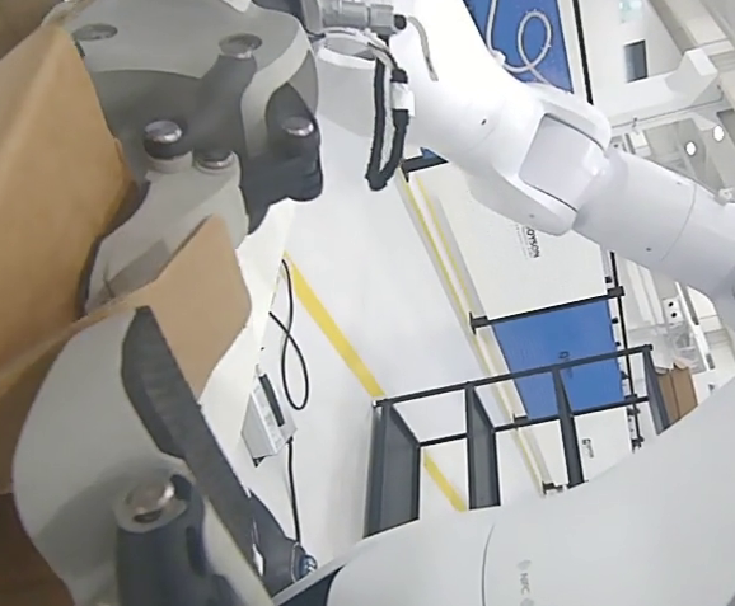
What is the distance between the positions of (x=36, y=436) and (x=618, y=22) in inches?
257.47

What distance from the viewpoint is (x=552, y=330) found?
3.903 m

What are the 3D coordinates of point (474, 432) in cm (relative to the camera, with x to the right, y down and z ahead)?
(37.6, 46.2, 213.3)

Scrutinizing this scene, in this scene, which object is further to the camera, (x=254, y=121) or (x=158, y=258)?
(x=254, y=121)

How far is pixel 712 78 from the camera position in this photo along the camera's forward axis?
16.644ft

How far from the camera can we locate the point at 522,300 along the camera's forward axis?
13.147 ft

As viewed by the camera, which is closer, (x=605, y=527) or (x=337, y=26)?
(x=337, y=26)

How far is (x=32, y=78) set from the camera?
0.394 ft

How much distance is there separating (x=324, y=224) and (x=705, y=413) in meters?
2.079

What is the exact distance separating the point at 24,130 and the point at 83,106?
2.1 centimetres

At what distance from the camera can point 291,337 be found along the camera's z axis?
2.003 meters

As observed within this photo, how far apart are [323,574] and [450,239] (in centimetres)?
327.5

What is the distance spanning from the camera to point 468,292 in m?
4.023

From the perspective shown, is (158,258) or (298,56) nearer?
(158,258)

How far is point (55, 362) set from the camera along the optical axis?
4.10 inches

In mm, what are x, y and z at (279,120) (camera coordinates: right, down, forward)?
(-23, -48, 171)

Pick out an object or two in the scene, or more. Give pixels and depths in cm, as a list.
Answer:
- white torso (680,564): 37.8 cm

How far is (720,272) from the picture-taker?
0.487m
